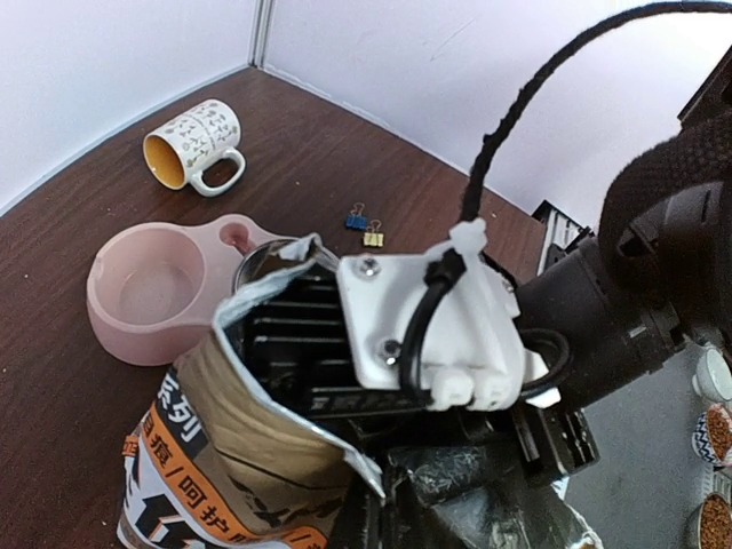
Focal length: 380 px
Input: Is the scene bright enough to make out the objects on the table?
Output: Yes, the scene is lit well enough to make out the objects on the table.
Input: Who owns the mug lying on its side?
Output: The photo doesn't show who owns the mug, so I can't tell.
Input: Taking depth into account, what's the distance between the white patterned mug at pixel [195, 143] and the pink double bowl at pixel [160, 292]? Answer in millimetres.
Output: 196
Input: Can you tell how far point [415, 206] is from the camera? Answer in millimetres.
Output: 591
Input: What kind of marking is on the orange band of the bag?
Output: The orange band has Chinese characters printed on it in white.
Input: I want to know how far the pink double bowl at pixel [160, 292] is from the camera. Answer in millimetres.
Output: 386
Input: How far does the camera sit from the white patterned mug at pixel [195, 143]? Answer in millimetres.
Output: 433
